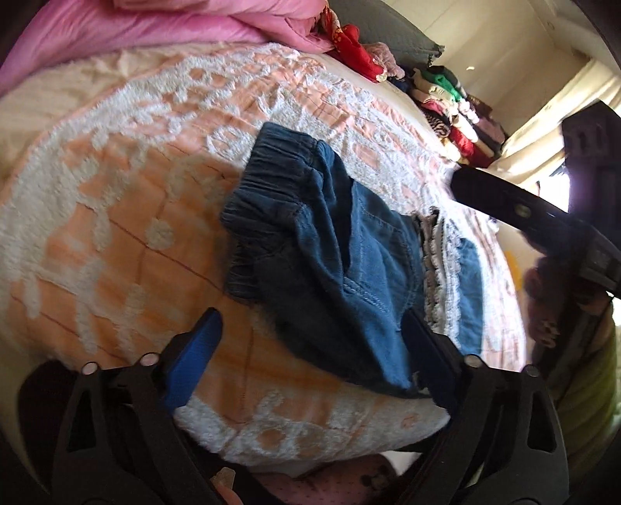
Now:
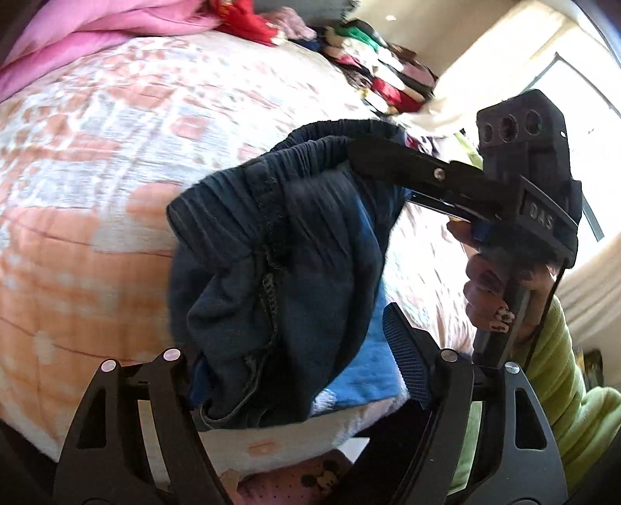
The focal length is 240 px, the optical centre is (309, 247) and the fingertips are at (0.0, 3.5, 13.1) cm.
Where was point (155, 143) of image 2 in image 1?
[349, 161]
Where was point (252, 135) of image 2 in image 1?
[404, 177]
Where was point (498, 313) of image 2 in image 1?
[549, 330]
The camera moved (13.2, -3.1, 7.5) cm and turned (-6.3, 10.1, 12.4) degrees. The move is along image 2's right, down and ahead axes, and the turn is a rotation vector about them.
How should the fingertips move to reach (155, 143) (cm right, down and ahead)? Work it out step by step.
Match in image 1: (349, 161)
Lens distortion: too large to triangulate
Estimated depth ≈ 19.0 cm
Right of the camera ≈ -15.8 cm
Down from the camera ≈ -10.7 cm
Offset = (right, down, depth) - fingertips = (-15.8, -10.7, 19.0) - (0.0, 3.5, 13.1) = (-15.8, -14.2, 5.9) cm
Is that point where the fingertips would close? no
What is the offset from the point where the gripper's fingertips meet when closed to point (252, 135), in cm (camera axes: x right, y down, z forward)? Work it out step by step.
Match in image 1: (404, 177)
Lens distortion: too large to triangulate
Estimated depth ≈ 27.8 cm
Right of the camera ≈ -7.4 cm
Down from the camera ≈ -14.4 cm
Offset = (right, down, depth) - fingertips = (-7.4, -14.4, 27.8) - (0.0, 3.5, 13.1) = (-7.4, -17.9, 14.7) cm
Is that point where the fingertips would close? no
